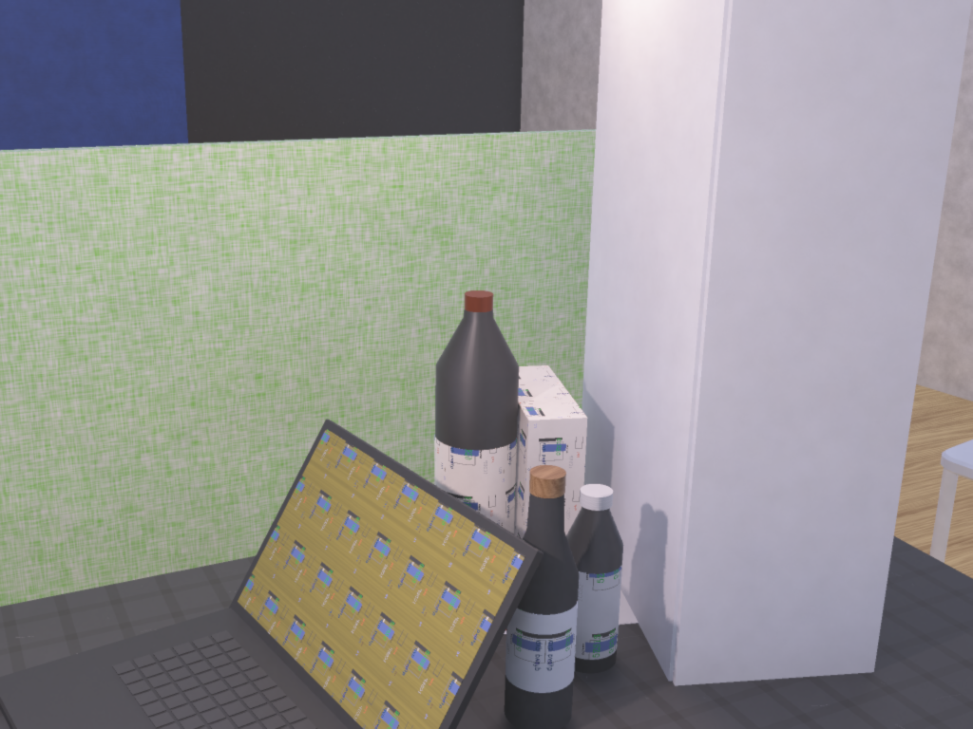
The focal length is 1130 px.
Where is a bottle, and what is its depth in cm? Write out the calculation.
Pixel: (597, 579)
Endpoints: (591, 484), (602, 671)
Apparent size = sqrt((602 - 591)**2 + (671 - 484)**2) = 187 px
Physical size ~ 18.2 cm
Depth = focal length * physical size / apparent size = 1130 * 18.2 / 187 = 110.0 cm
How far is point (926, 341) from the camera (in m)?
3.946
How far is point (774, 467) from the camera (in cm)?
99.4
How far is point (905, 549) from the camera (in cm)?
132.5
